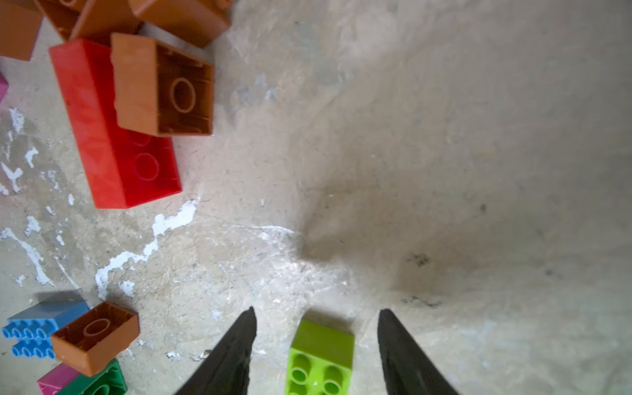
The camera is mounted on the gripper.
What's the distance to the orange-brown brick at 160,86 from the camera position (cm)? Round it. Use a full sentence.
In camera coordinates, the orange-brown brick at 160,86 has a depth of 9cm.

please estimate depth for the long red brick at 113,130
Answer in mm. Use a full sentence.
The camera sees the long red brick at 113,130 at a depth of 94mm.

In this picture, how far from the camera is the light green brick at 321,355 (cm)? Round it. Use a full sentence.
From where the picture was taken, the light green brick at 321,355 is about 11cm away.

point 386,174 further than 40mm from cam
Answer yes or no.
yes

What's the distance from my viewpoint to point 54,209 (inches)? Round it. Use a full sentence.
From where the picture was taken, point 54,209 is about 6in away.

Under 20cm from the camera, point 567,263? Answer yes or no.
yes

